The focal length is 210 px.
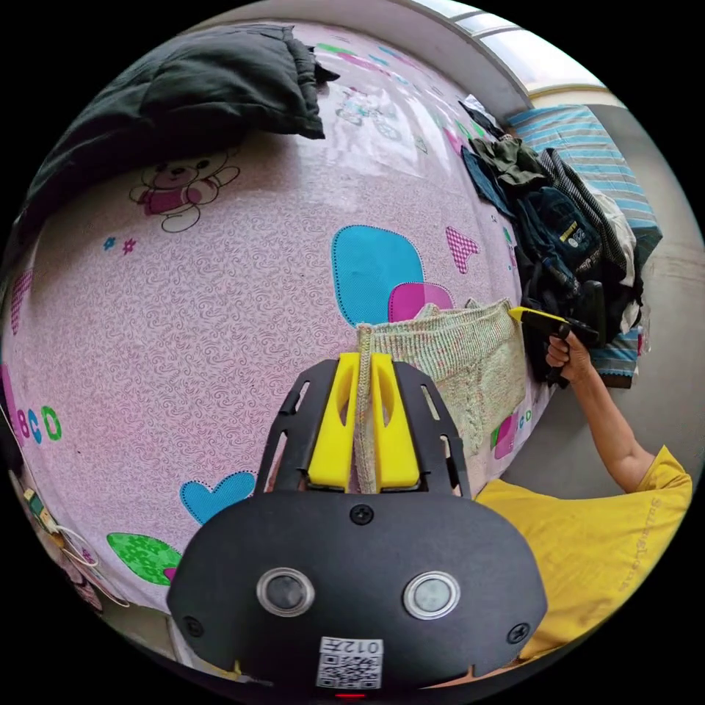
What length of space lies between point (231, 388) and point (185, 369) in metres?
0.049

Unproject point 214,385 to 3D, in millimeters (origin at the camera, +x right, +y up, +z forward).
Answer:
(-133, -26, 169)

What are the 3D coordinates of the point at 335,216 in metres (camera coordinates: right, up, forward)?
(-0.023, 0.172, 0.216)

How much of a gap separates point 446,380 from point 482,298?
229 mm

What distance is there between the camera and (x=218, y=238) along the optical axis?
15.7cm

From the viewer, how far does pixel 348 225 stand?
8.85 inches

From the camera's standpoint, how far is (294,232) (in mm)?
195

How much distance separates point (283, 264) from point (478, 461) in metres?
0.554

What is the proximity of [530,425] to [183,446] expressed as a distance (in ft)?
3.377

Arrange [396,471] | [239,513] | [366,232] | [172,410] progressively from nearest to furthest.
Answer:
[239,513] < [396,471] < [172,410] < [366,232]

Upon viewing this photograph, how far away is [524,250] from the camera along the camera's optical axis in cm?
51.0

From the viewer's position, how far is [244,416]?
18.4 centimetres

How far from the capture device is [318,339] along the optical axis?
0.217 metres

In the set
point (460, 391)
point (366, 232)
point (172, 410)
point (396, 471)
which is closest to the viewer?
point (396, 471)

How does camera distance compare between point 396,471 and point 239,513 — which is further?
point 396,471

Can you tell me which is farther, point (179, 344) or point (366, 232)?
point (366, 232)

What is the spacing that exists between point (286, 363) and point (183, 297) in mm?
122

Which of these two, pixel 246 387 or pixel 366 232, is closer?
pixel 246 387

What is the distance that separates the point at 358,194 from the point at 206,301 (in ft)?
0.759

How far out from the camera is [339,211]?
21.8cm

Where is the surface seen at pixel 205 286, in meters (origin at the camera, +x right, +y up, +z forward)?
(-0.140, 0.067, 0.158)

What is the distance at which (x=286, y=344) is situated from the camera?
7.91 inches

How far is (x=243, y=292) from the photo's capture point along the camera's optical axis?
0.578ft
